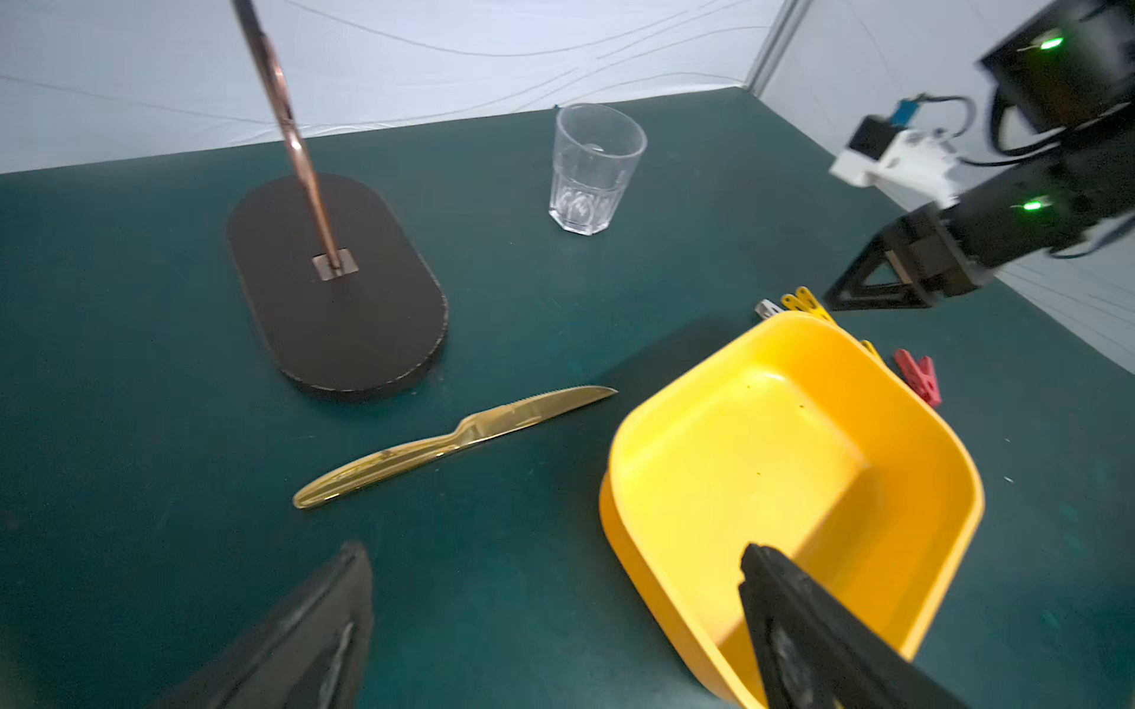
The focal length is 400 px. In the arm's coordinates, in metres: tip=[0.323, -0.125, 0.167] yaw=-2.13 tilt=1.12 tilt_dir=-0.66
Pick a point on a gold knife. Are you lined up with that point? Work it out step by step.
Gold knife: at (486, 424)
Spot straight below the gripper: (505, 621)
Error right in the picture ≈ -0.021 m
Error up in the picture ≈ 0.106 m
Picture right, in the arm's axes = (cos(yaw), sin(yaw)) = (cos(-2.13), sin(-2.13)) = (-0.531, -0.848)
Picture up, in the arm's axes = (-sin(yaw), cos(yaw)) = (0.848, -0.531)
Move = error right × picture right + error up × picture up = -0.021 × (-0.531, -0.848) + 0.106 × (0.848, -0.531) = (0.101, -0.038) m
Target = tip + move = (0.323, -0.125) + (0.101, -0.038) = (0.424, -0.163) m
Distance to move = √(0.101² + (-0.038)²) = 0.108 m
Lined up (within 0.02 m)? 0.108 ≥ 0.02, so no
